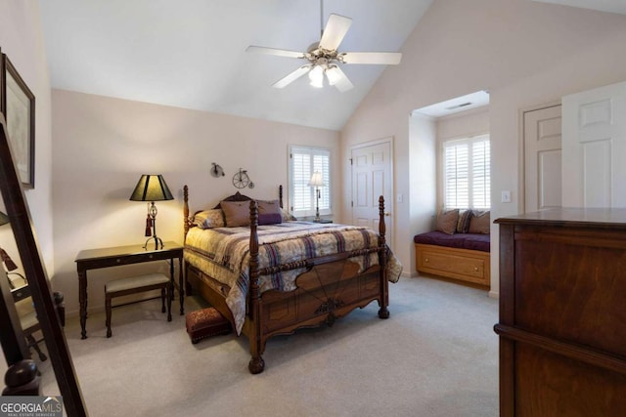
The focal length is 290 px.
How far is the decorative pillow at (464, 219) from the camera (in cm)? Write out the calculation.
Edge pixels: (467, 209), (461, 233)
Real size ~ 37.0 cm
Size in pixels = sqrt((467 - 461)**2 + (233 - 209)**2) = 25 px
Distance from the camera = focal length * real size / size in pixels = 290 * 37.0 / 25 = 429.2 cm
